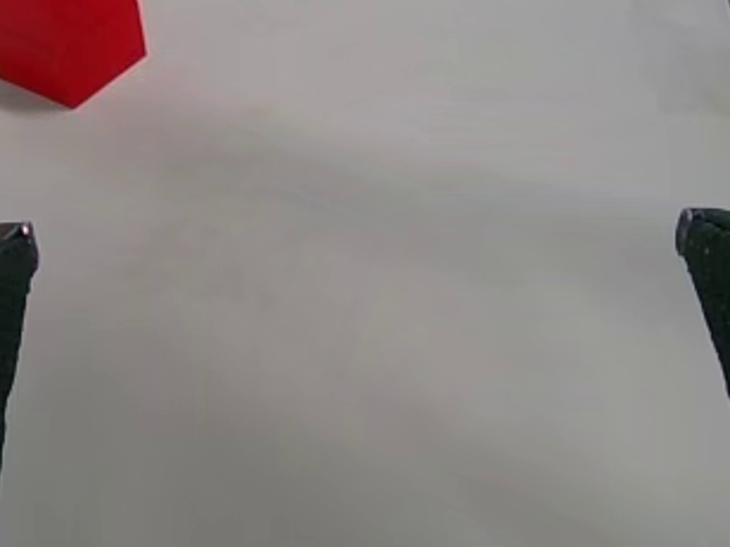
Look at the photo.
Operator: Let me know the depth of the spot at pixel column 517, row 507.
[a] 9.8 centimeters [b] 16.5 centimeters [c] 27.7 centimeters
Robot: [b] 16.5 centimeters
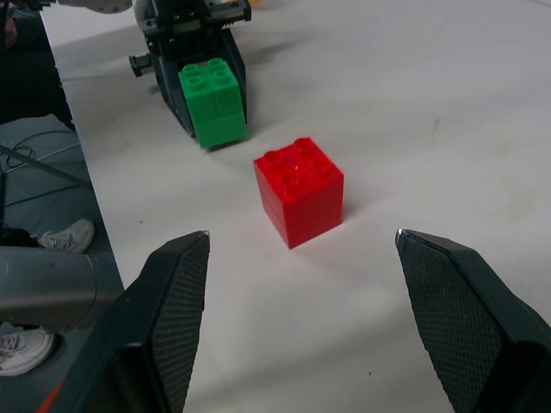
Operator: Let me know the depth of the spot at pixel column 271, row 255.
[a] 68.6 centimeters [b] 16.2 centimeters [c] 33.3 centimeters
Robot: [b] 16.2 centimeters
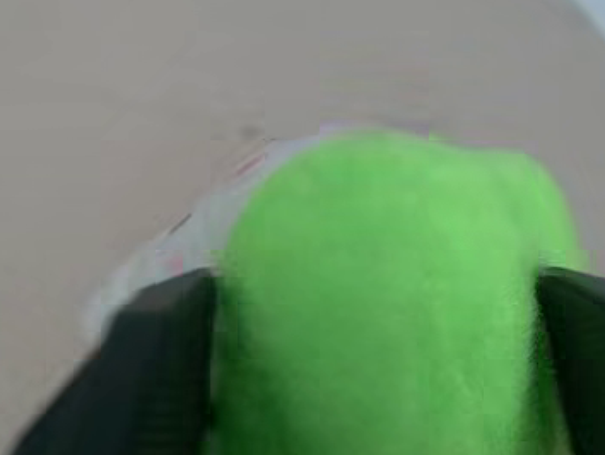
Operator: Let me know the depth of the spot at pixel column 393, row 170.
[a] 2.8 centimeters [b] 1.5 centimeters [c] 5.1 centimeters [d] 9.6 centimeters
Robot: [d] 9.6 centimeters
